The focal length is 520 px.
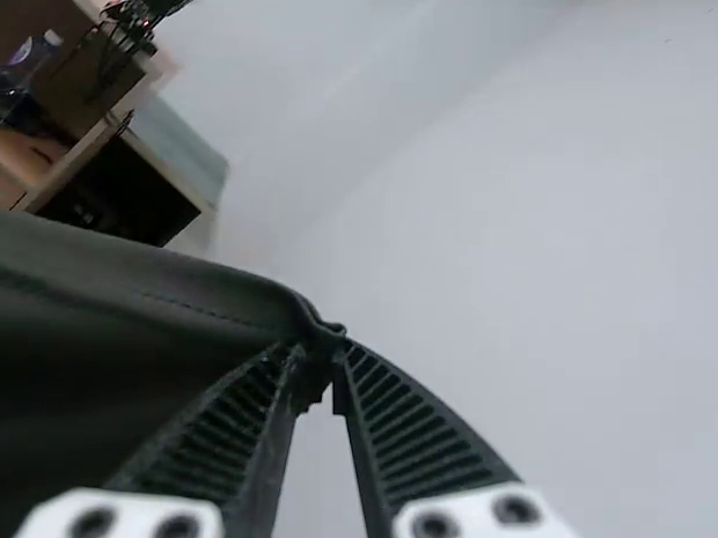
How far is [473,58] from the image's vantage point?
0.755 m

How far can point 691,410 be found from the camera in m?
0.311

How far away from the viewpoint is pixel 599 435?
339 millimetres

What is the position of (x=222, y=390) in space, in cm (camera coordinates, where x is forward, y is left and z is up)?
(10.4, 2.7, -2.4)

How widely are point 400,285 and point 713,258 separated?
11.59 inches

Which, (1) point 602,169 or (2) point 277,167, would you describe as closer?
(1) point 602,169

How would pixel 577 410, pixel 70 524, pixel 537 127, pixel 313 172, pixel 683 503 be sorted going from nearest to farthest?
pixel 70 524 < pixel 683 503 < pixel 577 410 < pixel 537 127 < pixel 313 172

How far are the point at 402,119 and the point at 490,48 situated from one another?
0.156m

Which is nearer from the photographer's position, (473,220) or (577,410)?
(577,410)

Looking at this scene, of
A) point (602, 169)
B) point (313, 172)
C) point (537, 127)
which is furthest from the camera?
point (313, 172)

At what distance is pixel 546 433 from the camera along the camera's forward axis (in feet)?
1.197

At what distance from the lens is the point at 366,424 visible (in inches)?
3.84

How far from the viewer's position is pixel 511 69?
0.670 meters

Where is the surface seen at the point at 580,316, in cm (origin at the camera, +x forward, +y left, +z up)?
(40.0, -16.7, -3.6)

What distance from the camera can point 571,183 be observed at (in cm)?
48.8

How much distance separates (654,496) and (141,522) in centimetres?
31.3

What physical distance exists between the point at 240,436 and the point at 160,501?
0.022 m

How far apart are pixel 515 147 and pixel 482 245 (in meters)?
0.132

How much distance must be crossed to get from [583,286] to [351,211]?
39.1 cm

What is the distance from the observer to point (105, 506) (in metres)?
0.073

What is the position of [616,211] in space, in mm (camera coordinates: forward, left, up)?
(434, -211, 48)

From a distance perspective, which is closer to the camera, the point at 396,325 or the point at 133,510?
the point at 133,510

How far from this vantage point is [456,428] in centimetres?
9.5
